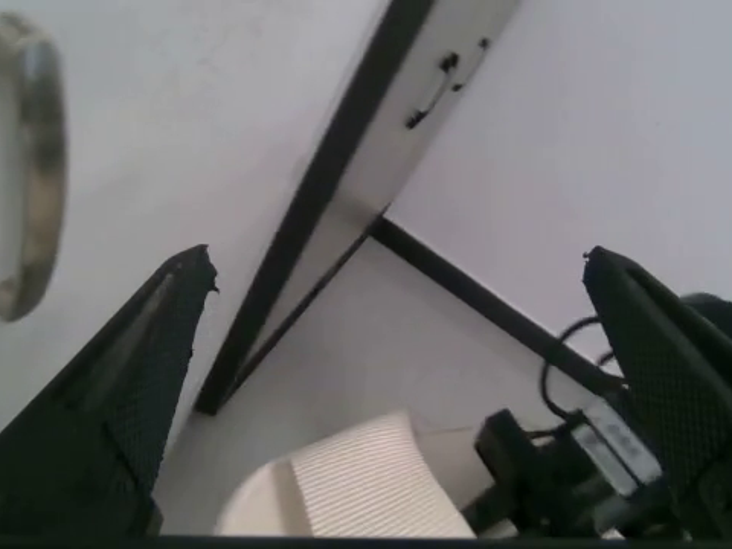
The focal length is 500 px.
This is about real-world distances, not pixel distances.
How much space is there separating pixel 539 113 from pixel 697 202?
0.386 metres

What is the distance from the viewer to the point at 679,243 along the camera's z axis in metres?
1.112

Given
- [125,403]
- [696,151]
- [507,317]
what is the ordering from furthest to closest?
[507,317], [696,151], [125,403]

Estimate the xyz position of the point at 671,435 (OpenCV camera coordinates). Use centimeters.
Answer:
(5.6, 3.0, 9.1)

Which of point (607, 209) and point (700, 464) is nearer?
point (700, 464)

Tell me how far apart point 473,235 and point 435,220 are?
0.103 m

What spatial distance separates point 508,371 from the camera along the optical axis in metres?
1.204

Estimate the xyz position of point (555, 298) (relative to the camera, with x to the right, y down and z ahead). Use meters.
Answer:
(0.482, 0.060, 1.269)

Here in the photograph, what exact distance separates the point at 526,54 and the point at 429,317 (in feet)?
2.027

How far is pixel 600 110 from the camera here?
1.059 metres

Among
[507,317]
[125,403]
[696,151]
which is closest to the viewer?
[125,403]

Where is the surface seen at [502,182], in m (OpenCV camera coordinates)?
(0.318, -0.216, 1.170)

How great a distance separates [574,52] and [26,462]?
3.870 ft

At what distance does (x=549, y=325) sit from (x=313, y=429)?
74.5cm

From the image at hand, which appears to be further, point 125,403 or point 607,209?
point 607,209

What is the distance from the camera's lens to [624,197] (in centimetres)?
111.2

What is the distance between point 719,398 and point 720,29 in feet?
3.765

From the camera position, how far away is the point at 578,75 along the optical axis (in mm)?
1046

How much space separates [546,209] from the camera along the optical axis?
3.891 ft

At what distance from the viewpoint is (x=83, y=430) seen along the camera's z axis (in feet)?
0.239

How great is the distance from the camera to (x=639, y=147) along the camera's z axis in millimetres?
1062

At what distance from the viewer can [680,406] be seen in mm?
89

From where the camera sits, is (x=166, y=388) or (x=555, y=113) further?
(x=555, y=113)
